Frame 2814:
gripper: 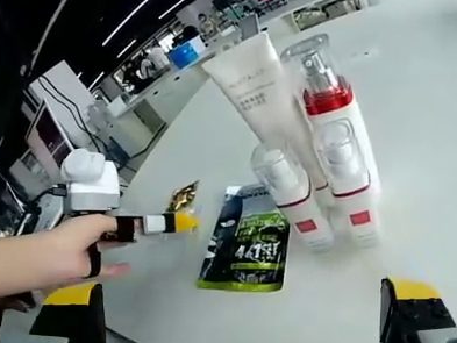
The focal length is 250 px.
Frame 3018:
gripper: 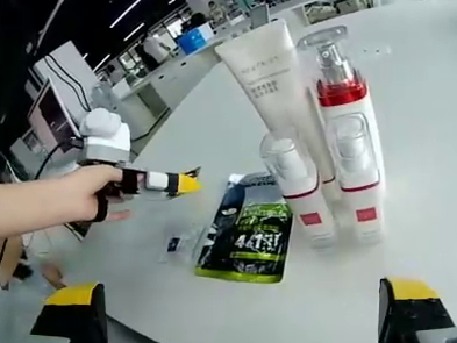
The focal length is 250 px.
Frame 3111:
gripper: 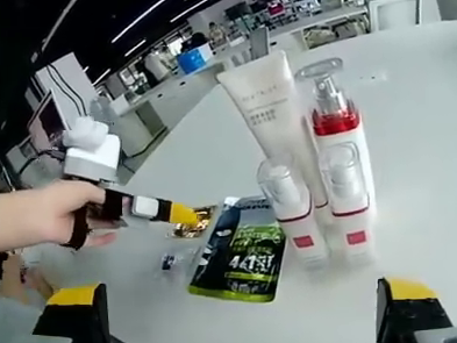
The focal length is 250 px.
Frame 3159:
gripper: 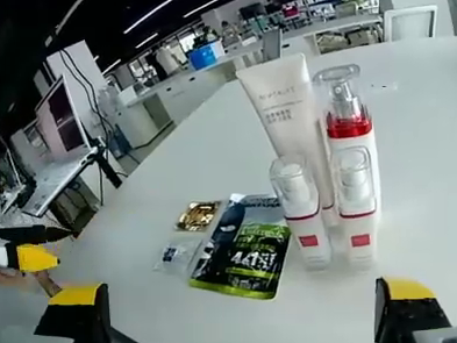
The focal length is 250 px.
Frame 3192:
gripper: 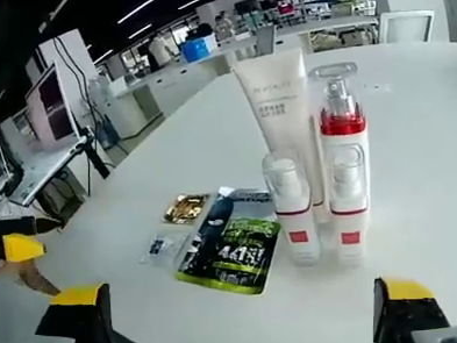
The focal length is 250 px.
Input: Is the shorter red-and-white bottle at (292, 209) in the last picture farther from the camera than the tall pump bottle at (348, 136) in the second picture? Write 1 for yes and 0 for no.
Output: 1
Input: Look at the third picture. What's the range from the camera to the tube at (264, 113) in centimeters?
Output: 19.7 cm
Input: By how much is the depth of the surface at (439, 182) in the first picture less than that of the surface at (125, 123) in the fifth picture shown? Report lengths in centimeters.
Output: 325.6 cm
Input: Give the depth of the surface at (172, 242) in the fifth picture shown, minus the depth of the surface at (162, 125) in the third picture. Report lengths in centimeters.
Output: -333.8 cm
